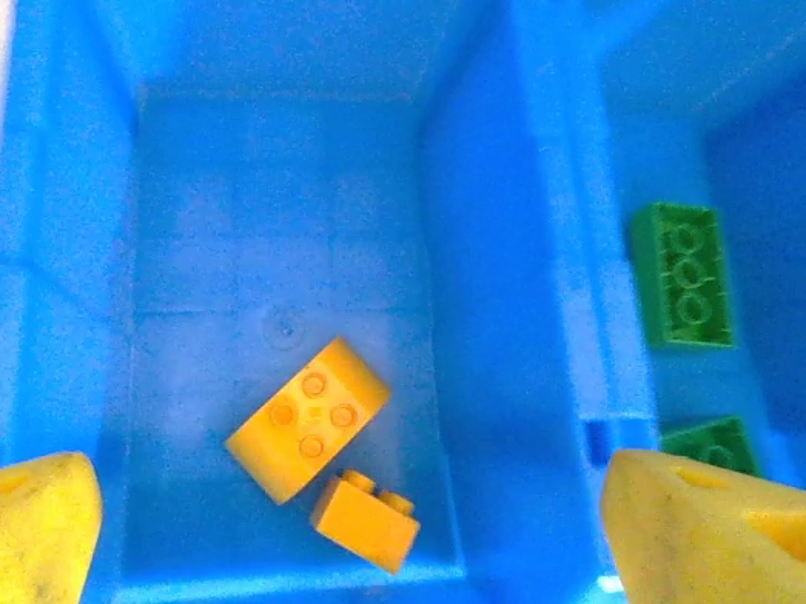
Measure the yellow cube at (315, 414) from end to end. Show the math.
Physical size ≈ 6.0 cm
Edges: (252, 475), (367, 366)
Size in the image = √((367 − 252)² + (475 − 366)²) = 158 px
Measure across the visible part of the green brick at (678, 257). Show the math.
Physical size ≈ 6.2 cm
Edges: (672, 206), (689, 343)
Size in the image = √((689 − 672)² + (343 − 206)²) = 138 px
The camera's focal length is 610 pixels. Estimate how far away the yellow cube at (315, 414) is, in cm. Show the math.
Depth = focal length × physical size / size in the image = 610 × 6.0 / 158 = 23.2 cm
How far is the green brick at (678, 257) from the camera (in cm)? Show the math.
Depth = focal length × physical size / size in the image = 610 × 6.2 / 138 = 27.4 cm
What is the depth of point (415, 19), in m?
0.229
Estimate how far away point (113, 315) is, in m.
0.219
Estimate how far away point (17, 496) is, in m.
0.076
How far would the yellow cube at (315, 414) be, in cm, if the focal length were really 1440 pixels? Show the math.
Depth = focal length × physical size / size in the image = 1440 × 6.0 / 158 = 54.7 cm
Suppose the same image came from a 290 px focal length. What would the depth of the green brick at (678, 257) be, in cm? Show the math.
Depth = focal length × physical size / size in the image = 290 × 6.2 / 138 = 13.0 cm
